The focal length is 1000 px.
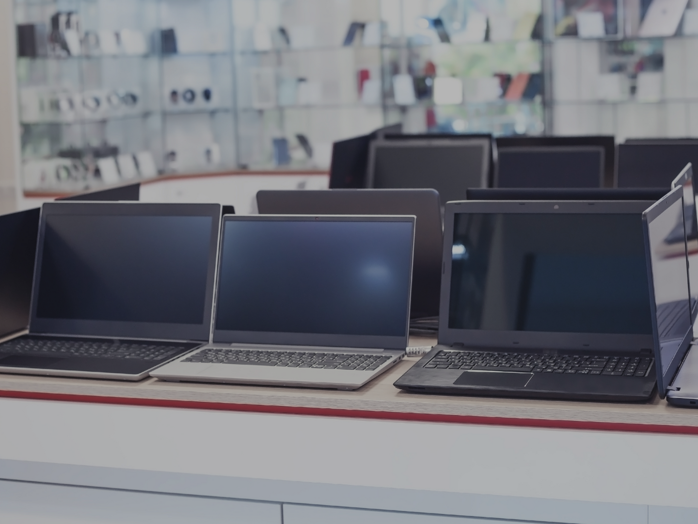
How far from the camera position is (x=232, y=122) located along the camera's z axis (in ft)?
22.9

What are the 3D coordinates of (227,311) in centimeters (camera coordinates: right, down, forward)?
(-27, 11, 224)

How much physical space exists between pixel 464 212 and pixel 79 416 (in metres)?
0.90

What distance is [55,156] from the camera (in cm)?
600

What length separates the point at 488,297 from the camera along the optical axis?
6.84ft

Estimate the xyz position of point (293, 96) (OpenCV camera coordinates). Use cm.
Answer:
(-38, -113, 685)

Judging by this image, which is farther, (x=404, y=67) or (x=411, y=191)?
(x=404, y=67)

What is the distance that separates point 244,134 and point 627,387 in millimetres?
5431

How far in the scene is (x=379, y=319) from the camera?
84.4 inches

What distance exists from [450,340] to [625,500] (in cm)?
50

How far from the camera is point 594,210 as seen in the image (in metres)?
2.02

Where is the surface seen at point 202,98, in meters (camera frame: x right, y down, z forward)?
(-1.01, -1.13, 6.89)

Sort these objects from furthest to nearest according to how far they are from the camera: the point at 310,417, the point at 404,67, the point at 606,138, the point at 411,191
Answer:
the point at 404,67
the point at 606,138
the point at 411,191
the point at 310,417

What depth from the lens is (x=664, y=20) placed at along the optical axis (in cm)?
608

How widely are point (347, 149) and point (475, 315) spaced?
142 cm

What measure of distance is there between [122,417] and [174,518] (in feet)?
1.06

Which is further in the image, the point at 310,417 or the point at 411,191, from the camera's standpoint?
the point at 411,191

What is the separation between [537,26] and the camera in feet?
20.5

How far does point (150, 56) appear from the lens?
264 inches

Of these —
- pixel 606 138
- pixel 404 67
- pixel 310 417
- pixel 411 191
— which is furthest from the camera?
pixel 404 67

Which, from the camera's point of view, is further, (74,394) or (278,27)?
(278,27)

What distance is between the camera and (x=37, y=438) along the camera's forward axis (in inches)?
82.4

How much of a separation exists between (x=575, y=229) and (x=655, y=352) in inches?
15.8
